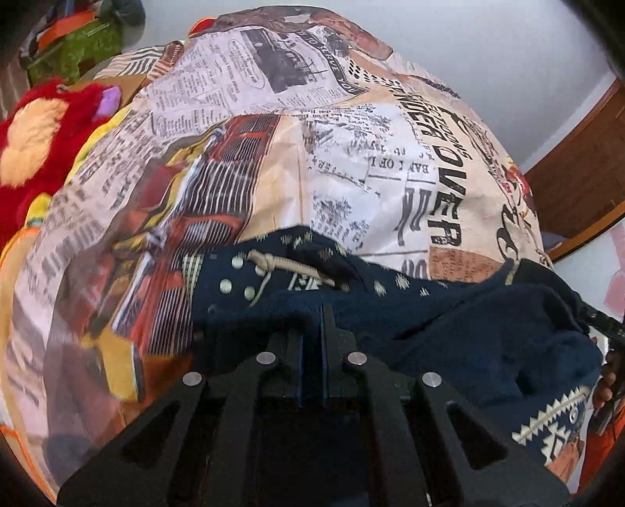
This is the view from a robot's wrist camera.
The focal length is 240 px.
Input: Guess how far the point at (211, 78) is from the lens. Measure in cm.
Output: 24.1 cm
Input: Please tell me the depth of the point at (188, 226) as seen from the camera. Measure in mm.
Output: 160 mm
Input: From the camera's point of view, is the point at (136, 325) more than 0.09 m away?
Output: yes
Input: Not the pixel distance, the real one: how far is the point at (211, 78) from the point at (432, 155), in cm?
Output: 29.5 cm
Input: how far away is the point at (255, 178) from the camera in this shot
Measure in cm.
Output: 19.5 cm
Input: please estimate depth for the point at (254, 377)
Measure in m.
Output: 0.067 m
